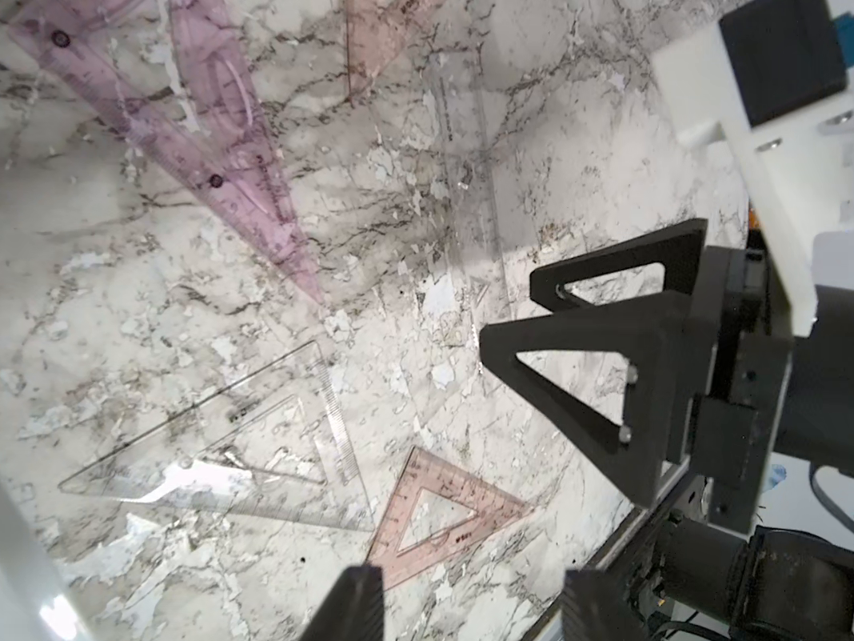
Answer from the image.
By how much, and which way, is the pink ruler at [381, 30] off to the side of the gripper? left 3.6 centimeters
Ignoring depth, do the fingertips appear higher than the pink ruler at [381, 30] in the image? no
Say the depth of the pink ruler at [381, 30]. approx. 21.9 centimeters
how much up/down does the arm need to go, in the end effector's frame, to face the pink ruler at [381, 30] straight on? up 7.7 centimeters
